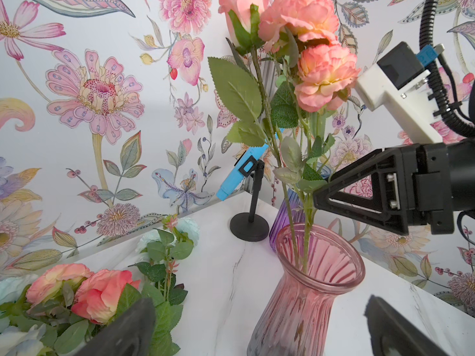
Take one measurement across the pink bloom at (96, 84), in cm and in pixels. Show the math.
Actual size ~ 10.9 cm
Edge pixels: (82, 120), (107, 59)
Size in the image = sqrt((107 - 82)**2 + (120 - 59)**2) = 66 px
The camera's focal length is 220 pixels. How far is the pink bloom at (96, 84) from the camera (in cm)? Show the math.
Distance from the camera = focal length * actual size / size in the image = 220 * 10.9 / 66 = 36.3 cm
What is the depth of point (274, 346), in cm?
27.1
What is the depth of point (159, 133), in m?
0.507
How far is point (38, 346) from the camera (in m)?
0.234
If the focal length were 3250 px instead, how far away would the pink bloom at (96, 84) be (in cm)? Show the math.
Distance from the camera = focal length * actual size / size in the image = 3250 * 10.9 / 66 = 536.7 cm
